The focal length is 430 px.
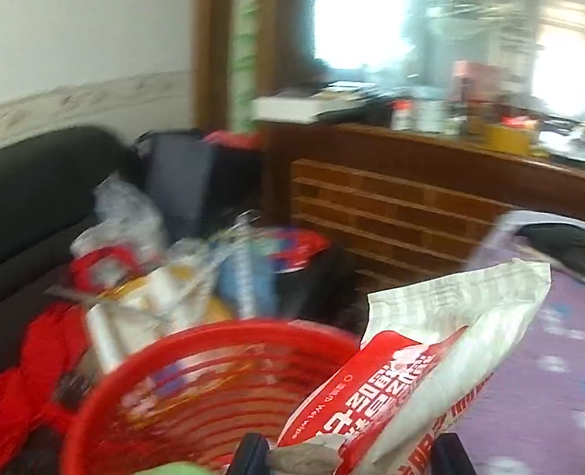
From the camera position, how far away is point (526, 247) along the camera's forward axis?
1.651ft

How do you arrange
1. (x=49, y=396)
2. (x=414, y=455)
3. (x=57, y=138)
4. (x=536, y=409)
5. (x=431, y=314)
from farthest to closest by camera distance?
(x=57, y=138), (x=49, y=396), (x=536, y=409), (x=431, y=314), (x=414, y=455)

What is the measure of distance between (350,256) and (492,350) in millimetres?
988

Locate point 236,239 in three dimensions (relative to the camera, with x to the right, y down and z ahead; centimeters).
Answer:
(-13.9, 0.3, 106.7)

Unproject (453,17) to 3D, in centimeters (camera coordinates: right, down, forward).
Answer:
(40.9, -63.8, 101.9)

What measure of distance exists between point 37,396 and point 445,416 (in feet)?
2.751

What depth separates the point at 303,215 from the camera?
1.193 meters

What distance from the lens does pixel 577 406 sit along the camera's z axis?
24.8 cm

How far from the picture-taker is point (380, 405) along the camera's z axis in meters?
0.104

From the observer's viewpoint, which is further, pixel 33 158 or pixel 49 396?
pixel 33 158

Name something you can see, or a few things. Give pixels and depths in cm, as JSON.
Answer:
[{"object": "red plastic basket", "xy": [133, 425], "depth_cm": 23.8}]

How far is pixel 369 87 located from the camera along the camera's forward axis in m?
1.113

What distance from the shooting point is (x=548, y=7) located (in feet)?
2.902

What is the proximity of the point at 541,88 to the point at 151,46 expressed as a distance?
1226 mm

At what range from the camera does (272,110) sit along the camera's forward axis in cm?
110.0

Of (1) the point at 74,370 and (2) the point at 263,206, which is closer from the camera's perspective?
(1) the point at 74,370

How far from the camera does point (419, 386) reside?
10.2cm

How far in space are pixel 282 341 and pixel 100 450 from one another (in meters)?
0.142
